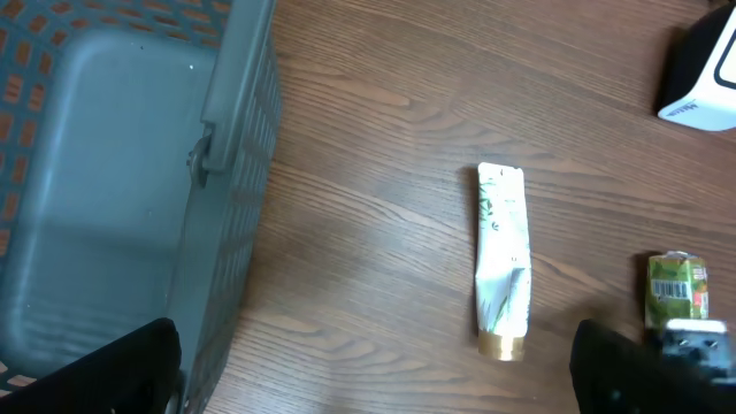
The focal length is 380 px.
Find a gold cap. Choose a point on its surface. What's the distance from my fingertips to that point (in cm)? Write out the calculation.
Where the fingertips would meet: at (365, 340), depth ≈ 9.5 cm
Gold cap: at (501, 346), depth ≈ 39.1 cm
Forward = object depth − fingertip depth = 39.1 − 9.5 = 29.6 cm
Right of the fingertips ≈ 14.0 cm
Down from the fingertips ≈ 11.2 cm
Total distance = √(forward² + right² + down²) = √(29.6² + 14.0² + 11.2²) = 34.6 cm
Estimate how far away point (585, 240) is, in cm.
44.8
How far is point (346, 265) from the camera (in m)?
0.429
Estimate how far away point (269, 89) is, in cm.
29.7
